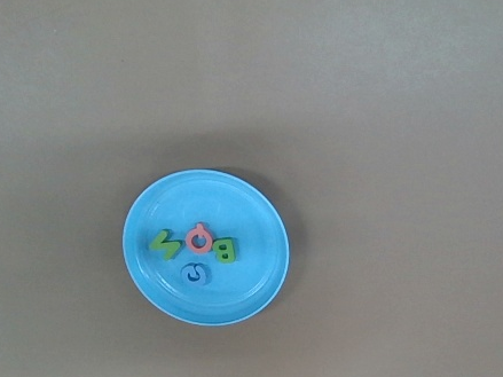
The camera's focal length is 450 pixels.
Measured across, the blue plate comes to 0.196 m.
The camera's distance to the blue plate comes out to 0.565 m.
